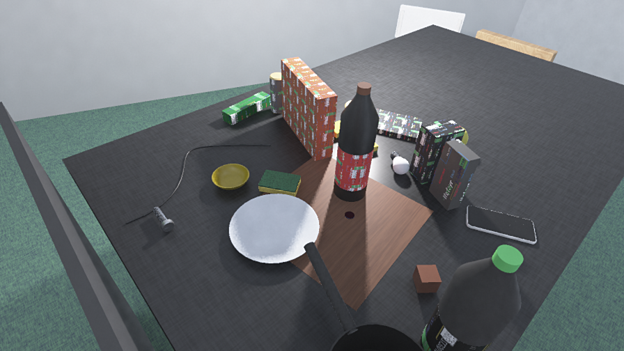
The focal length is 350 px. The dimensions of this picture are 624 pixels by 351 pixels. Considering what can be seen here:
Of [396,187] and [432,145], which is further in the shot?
[396,187]

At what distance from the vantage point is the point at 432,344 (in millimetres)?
559

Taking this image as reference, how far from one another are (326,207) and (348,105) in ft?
0.889

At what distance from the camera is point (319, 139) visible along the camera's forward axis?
3.253 feet

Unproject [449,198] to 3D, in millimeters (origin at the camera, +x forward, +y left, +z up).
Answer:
(884, -348, -57)

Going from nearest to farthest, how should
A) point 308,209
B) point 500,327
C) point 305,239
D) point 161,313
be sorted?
point 500,327, point 161,313, point 305,239, point 308,209

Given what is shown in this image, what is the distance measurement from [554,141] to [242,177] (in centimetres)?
101.9

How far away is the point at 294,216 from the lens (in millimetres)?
866

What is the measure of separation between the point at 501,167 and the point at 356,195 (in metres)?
0.482

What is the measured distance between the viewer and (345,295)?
0.716m

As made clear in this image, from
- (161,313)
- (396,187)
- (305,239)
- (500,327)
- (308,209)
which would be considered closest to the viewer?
(500,327)

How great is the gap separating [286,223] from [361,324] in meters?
0.336

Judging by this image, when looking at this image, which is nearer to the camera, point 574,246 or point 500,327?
point 500,327

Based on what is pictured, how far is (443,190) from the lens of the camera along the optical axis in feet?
2.954

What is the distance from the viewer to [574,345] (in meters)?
1.526

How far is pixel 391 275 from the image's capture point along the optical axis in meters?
0.755

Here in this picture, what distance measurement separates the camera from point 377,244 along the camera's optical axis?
815mm

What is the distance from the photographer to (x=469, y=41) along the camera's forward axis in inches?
71.59

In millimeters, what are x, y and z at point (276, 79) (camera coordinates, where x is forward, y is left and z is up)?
(1142, 115, 315)

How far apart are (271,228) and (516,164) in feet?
2.515

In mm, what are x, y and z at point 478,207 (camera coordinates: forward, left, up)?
(905, -430, -84)

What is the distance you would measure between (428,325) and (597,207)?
0.689 metres

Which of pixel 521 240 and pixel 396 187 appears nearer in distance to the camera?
pixel 521 240
